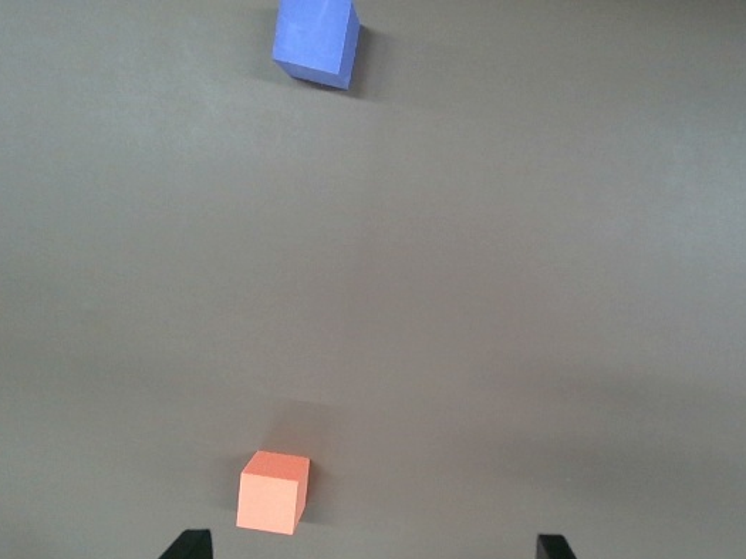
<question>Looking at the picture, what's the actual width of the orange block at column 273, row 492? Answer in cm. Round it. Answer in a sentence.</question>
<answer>That'd be about 7 cm.</answer>
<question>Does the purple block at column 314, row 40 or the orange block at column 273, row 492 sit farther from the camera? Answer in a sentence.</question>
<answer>The orange block, it's more distant.</answer>
